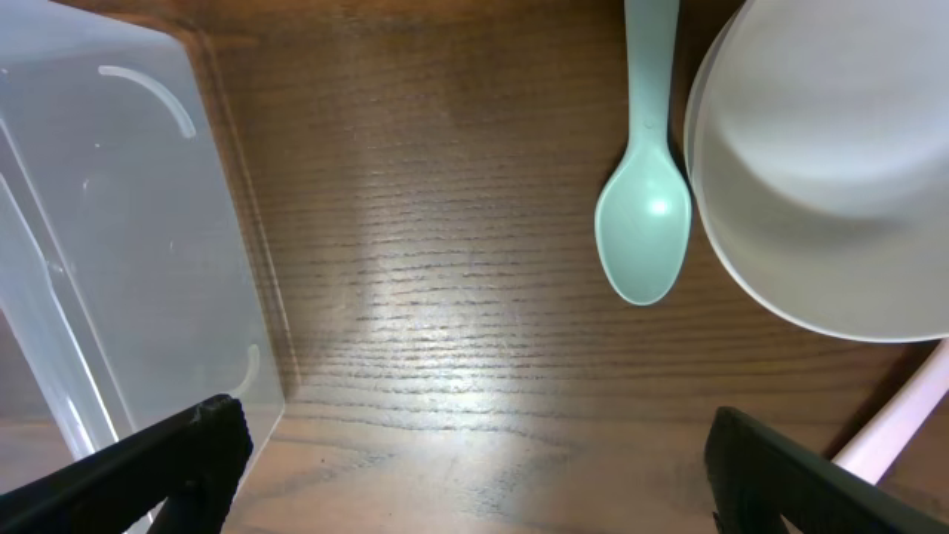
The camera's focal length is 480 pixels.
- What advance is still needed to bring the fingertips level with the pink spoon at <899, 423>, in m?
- 0.077 m
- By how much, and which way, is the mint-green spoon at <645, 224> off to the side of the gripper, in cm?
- right: 6.1 cm
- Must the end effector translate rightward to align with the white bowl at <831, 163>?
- yes
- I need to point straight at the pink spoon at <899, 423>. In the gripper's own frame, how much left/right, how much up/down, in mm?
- right: 172 mm, then down: 66 mm
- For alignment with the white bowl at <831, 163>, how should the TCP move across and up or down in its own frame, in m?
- right: 0.124 m, then up: 0.035 m
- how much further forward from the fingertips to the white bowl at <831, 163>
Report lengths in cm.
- 9.3 cm
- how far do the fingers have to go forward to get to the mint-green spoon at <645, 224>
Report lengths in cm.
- 8.9 cm
